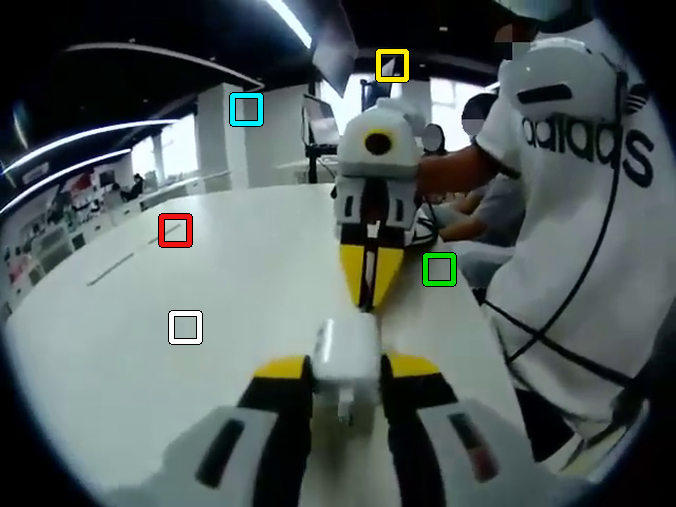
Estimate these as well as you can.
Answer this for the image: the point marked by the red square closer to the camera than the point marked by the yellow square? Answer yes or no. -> yes
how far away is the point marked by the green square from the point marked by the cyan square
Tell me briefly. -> Close to 5825 millimeters.
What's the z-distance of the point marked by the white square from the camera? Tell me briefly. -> Around 156 millimeters.
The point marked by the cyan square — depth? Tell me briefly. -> Somewhere near 4216 millimeters.
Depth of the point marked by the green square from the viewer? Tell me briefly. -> Somewhere near 236 millimeters.
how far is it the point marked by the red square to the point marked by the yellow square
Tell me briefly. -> 1682 millimeters or so.
